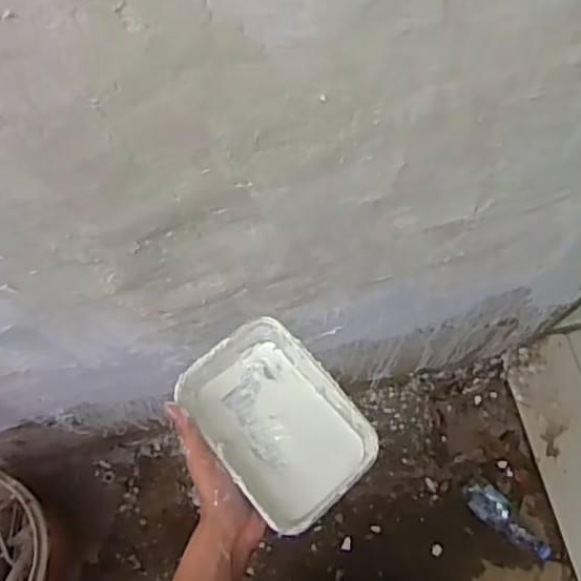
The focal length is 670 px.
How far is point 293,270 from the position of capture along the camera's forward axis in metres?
0.976

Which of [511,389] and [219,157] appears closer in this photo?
[219,157]

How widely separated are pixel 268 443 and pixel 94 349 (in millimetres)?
548

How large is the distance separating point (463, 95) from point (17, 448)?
1217 mm

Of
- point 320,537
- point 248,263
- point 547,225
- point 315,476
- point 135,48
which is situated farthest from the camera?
point 320,537

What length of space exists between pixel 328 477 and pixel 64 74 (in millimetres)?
403

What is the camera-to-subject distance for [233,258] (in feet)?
2.962

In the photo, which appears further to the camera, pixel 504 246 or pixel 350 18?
pixel 504 246

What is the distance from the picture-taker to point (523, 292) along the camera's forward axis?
1.339m

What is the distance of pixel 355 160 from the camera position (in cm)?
75.0

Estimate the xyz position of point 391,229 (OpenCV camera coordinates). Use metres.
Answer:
(0.141, -0.085, 0.934)

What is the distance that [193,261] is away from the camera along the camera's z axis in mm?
883

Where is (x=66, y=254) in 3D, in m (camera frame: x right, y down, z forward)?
(-0.262, -0.042, 0.787)

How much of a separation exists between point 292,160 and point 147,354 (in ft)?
1.753

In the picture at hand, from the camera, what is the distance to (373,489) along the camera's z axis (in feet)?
5.539

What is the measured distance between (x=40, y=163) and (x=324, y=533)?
1.263m

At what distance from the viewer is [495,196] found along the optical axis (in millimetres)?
922

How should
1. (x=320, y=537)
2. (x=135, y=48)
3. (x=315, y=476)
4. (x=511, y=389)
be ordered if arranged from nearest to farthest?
(x=135, y=48) → (x=315, y=476) → (x=320, y=537) → (x=511, y=389)

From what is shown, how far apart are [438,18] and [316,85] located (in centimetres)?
11.9

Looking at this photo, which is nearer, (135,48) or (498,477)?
(135,48)

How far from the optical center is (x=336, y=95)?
0.635 metres

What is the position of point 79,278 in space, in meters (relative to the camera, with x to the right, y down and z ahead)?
(-0.267, -0.014, 0.849)

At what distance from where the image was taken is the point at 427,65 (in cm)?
63.1
